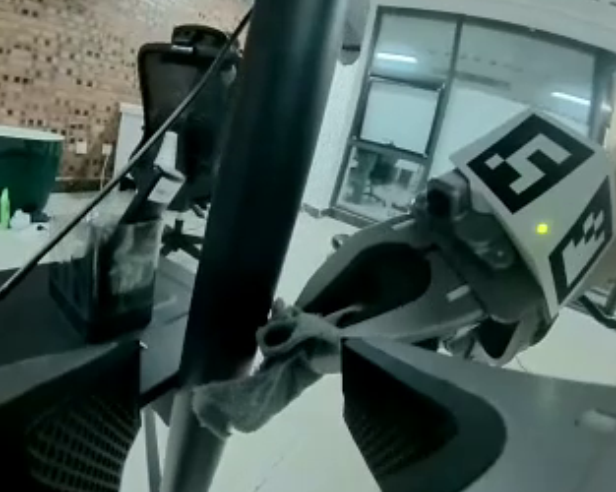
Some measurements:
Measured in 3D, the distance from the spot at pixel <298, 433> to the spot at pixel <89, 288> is 1041 mm.
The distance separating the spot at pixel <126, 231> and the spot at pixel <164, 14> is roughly 2940 mm.
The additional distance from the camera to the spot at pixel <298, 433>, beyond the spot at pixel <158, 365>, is 791 mm.
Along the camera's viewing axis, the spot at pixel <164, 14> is 1978 mm out.
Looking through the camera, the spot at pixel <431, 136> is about 3195 mm away.
